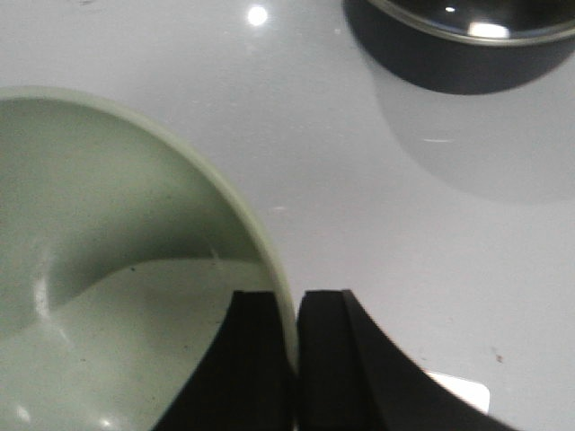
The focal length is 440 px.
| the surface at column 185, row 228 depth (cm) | 15.6 |
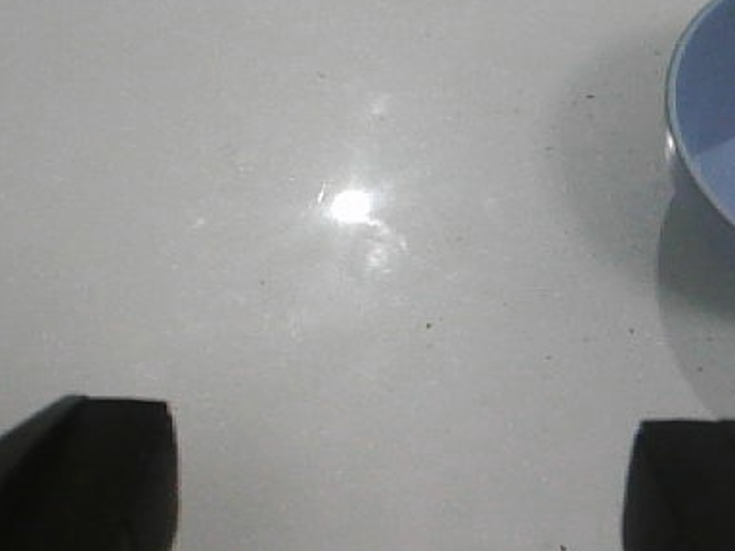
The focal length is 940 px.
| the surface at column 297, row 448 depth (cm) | 31.3 |
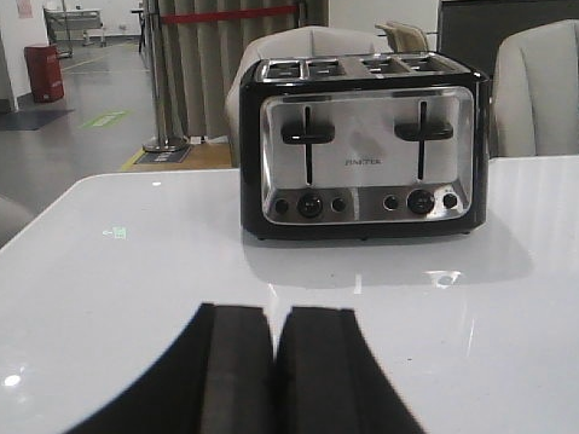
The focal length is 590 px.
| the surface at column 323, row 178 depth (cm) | 61.8 |
